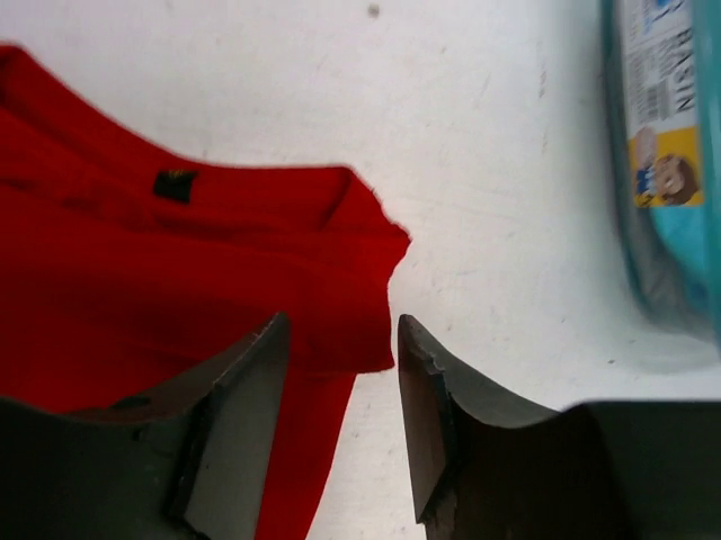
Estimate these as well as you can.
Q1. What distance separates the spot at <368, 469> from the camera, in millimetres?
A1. 254

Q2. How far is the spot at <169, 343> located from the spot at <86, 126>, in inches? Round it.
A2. 4

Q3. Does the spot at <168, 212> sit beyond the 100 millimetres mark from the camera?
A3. yes

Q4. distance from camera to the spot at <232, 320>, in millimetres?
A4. 212

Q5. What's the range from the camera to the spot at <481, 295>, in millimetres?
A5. 267

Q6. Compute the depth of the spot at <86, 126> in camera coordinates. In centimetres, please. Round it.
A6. 20

